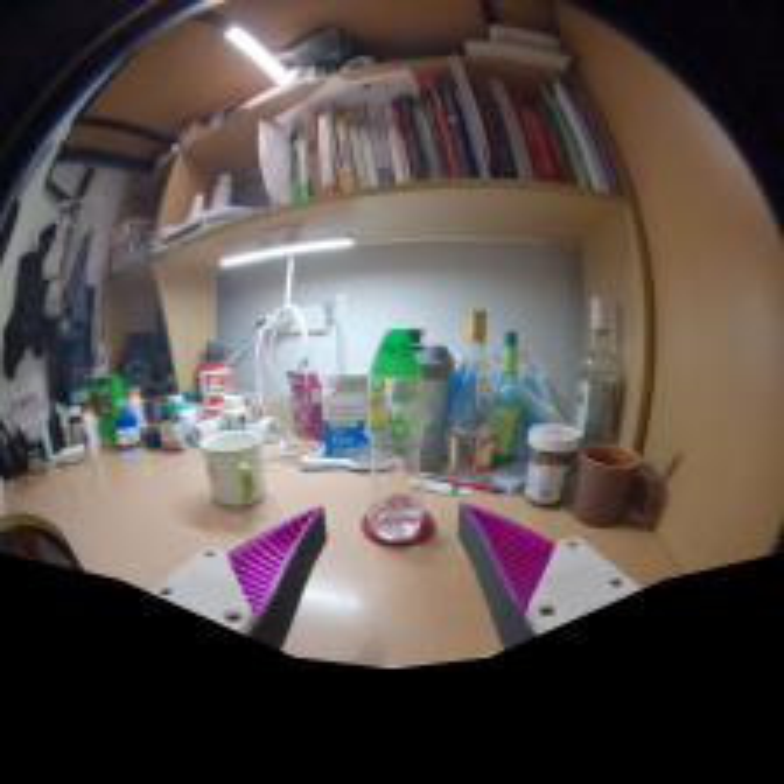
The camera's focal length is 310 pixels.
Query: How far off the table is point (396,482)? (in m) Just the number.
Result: 0.084
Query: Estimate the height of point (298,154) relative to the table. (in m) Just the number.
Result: 0.614
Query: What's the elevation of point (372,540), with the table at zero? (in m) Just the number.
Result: 0.000
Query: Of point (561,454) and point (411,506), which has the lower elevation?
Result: point (411,506)
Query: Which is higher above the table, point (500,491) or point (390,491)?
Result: point (390,491)
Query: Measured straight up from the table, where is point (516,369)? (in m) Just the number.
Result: 0.182
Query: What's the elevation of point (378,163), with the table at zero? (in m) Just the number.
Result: 0.539
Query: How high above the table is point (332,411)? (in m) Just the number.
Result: 0.093
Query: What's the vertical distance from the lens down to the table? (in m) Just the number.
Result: 0.227
